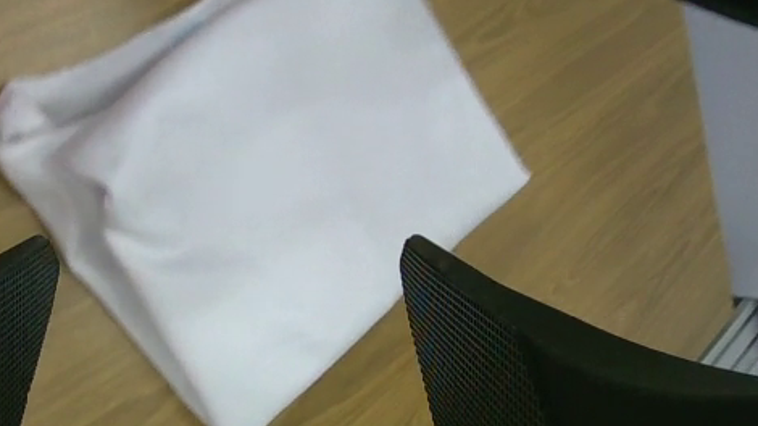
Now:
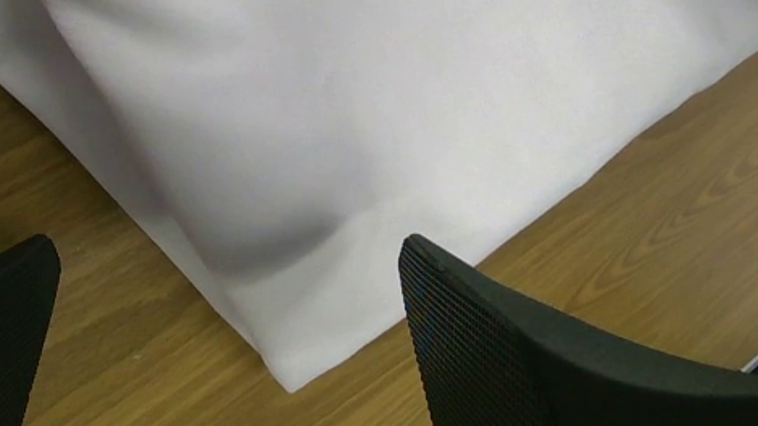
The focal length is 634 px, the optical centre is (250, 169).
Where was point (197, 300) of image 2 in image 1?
[172, 396]
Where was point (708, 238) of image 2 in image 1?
hidden
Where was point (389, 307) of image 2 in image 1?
[284, 388]
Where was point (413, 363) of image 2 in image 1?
out of view
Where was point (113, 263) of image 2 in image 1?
[124, 371]
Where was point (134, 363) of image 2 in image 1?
out of view
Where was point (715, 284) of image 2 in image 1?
hidden
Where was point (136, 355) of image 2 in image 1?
out of view
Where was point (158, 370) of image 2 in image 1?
out of view
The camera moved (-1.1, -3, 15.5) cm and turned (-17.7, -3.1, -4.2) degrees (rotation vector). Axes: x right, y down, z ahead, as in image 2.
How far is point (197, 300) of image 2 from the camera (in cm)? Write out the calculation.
In image 1: (172, 396)
Lens distortion: small
Without the rotation = (172, 396) rotated by (17.7, 3.1, 4.2) degrees = (202, 186)
Parallax in y = 186 - 300 = -114 px
Pixels from centre = 186 - 169 = 17 px
Depth = (focal length × move down - pixels from centre × move ahead) / parallax = (634 × (-3) - 17 × 15.5) / (-114) = (-1902 - 263.5) / (-114) = -2165.5 / (-114) = 19.0 cm
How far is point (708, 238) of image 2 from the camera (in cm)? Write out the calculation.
In image 1: hidden, so can't triangulate
Estimated depth ≈ 34.1 cm
